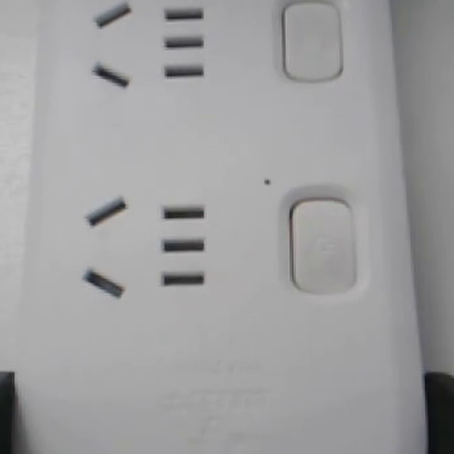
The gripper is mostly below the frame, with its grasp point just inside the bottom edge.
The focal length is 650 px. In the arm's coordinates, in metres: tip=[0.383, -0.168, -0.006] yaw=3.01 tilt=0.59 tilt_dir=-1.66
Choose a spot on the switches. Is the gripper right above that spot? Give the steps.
Switches: at (324, 245)
Spot straight below the gripper: (225, 446)
Error right in the image ≈ 0.017 m
Error up in the image ≈ 0.033 m
Image right, in the arm's axes = (cos(yaw), sin(yaw)) = (cos(3.01), sin(3.01)) = (-0.991, 0.131)
Image up, in the arm's axes = (-sin(yaw), cos(yaw)) = (-0.131, -0.991)
Move = error right · image right + error up · image up = 0.017 · (-0.991, 0.131) + 0.033 · (-0.131, -0.991) = (-0.021, -0.030) m
Goal = tip + move = (0.383, -0.168) + (-0.021, -0.030) = (0.362, -0.198) m
Length of the move = √((-0.021)² + (-0.030)²) = 0.037 m
Lined up (within 0.02 m)? 0.037 ≥ 0.02, so no
